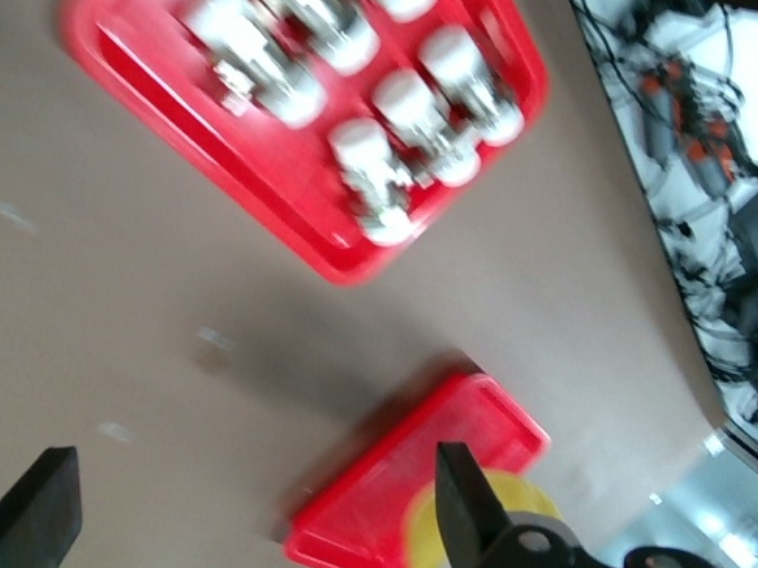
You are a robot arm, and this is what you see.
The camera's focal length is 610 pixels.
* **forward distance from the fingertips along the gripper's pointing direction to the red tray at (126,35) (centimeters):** 25.5
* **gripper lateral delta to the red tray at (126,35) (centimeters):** left: 10.6
